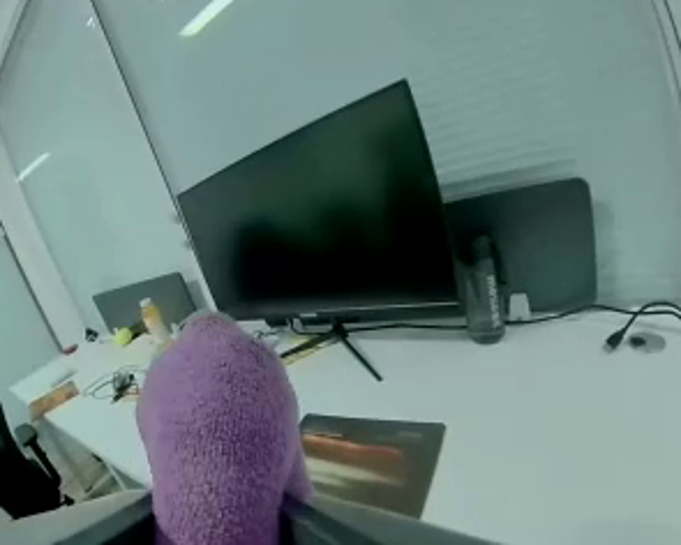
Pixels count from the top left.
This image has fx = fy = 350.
Query: Give the depth of pixel [141, 271] relative to the camera. Tell me briefly.
Result: About 48.8 inches.
Query: What is the distance between the camera and the purple cloth at [218, 435]? Tell me briefly.
Result: 2.9 inches or so.
Query: Estimate the true distance between pixel [195, 178] and the purple cloth at [218, 435]. Tell me briefly.
Result: Roughly 40.8 inches in a straight line.
Query: Which lies at a shorter distance from the camera: pixel [278, 463] or pixel [128, 266]? Tell me briefly.
Result: Should be pixel [278, 463].
Query: Identify whichever of pixel [45, 227] and pixel [162, 100] lies farther from the camera. Tell me briefly.
Result: The more distant is pixel [45, 227].
Query: Which one is deeper in the image, pixel [195, 178] or pixel [169, 310]? Tell me briefly.
Result: Farther: pixel [169, 310]
Query: What distance is there between pixel [278, 463] and pixel [162, 100]? Tell me briefly.
Result: About 44.3 inches, straight-line.
